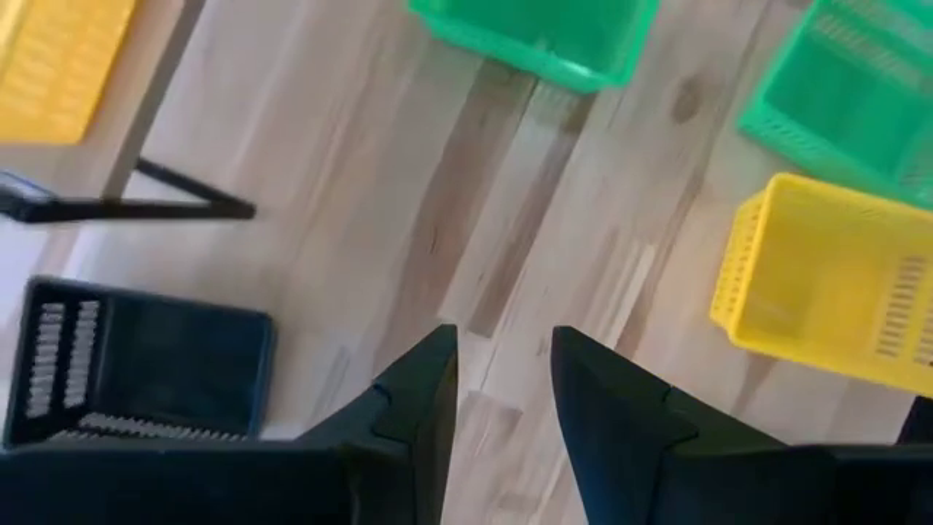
For alignment with the black basket at pixel (143,365), how should the TCP move across and up or down in its own frame, in inches? Answer in a sentence.
=> Aligning the claw with the black basket at pixel (143,365) in the tool frame takes 10.0 inches to the left and 5.2 inches down.
how far should the hand go to the side and up or down to be in front of the green basket at pixel (572,41)
Answer in inches. Answer in a sentence.
=> The gripper is lined up with the green basket at pixel (572,41) once it moves 2.6 inches to the right and 3.7 inches up.
How far forward until the jaws are level with the black basket at pixel (143,365), in inches? Answer in a sentence.
=> Depth-wise, along the approach, the black basket at pixel (143,365) lies in front of the fingers by 8.1 inches.
What forward distance along the tool axis separates the fingertips from the green basket at pixel (572,41), in inches? Answer in a sentence.
=> Projected onto the approach axis, the distance from the fingertips to the green basket at pixel (572,41) comes to 11.6 inches.
To center the gripper on the yellow basket at pixel (824,286), go left or right? Answer in a sentence.
=> For alignment with the yellow basket at pixel (824,286), the direction of travel is right.
